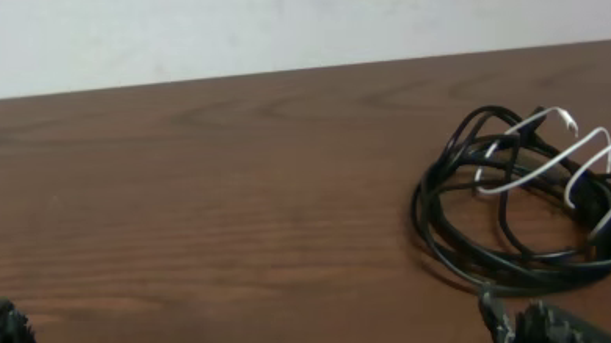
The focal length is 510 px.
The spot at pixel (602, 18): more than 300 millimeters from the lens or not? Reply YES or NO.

YES

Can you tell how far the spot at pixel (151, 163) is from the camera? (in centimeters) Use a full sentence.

The distance from the camera to the spot at pixel (151, 163) is 45.0 centimeters.

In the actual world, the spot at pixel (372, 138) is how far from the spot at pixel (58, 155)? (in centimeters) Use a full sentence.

The straight-line distance between the spot at pixel (372, 138) and the spot at pixel (58, 155) is 29.4 centimeters.

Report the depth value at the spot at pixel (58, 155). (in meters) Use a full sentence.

The spot at pixel (58, 155) lies at roughly 0.464 meters from the camera.

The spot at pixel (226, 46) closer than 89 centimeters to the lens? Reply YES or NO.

YES

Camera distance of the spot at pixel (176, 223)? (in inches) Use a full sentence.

The spot at pixel (176, 223) sits 15.0 inches from the camera.

